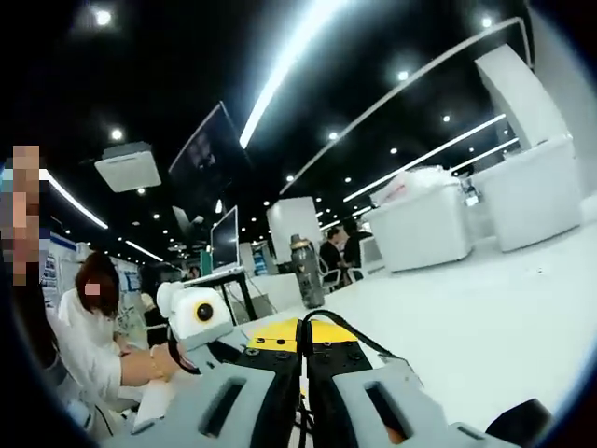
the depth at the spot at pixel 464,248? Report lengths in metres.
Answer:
0.5
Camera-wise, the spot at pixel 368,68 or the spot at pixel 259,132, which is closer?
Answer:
spot at pixel 368,68
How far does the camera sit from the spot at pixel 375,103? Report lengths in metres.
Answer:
2.5
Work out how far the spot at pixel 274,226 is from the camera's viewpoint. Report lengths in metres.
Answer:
5.4
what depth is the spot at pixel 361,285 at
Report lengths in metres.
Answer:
0.8
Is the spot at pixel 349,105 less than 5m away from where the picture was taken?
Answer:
yep
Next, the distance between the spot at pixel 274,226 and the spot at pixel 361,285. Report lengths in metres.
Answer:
4.8
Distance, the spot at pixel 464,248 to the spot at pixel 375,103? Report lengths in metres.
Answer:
2.8
